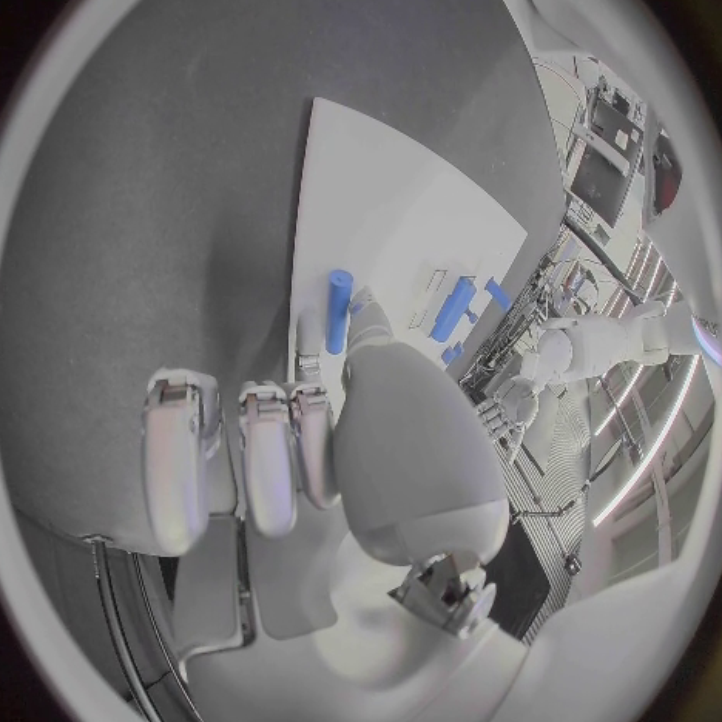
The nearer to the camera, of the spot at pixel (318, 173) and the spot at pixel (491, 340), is the spot at pixel (318, 173).
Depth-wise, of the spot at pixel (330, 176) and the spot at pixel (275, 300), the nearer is the spot at pixel (330, 176).
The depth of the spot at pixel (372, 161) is 88 mm.
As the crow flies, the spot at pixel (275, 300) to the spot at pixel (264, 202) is 48 mm.
